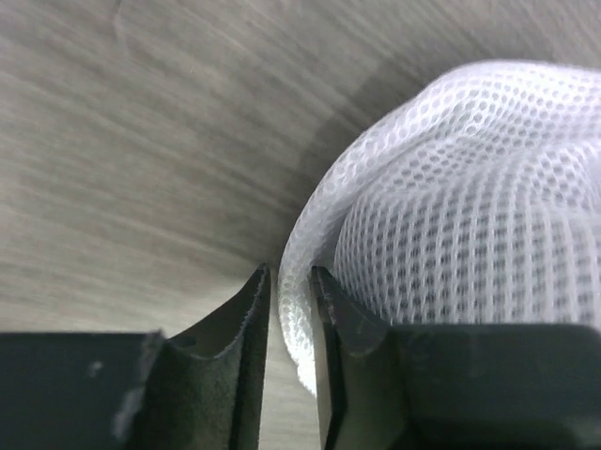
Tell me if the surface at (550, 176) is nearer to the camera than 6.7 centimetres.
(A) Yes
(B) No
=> B
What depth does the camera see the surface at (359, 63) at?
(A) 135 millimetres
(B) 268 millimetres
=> A
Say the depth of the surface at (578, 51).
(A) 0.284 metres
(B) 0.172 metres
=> B
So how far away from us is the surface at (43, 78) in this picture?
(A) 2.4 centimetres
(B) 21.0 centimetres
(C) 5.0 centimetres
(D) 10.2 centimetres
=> D
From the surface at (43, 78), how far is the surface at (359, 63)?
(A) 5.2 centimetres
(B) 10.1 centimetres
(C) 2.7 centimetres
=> B
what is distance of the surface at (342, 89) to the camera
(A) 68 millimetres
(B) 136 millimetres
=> B
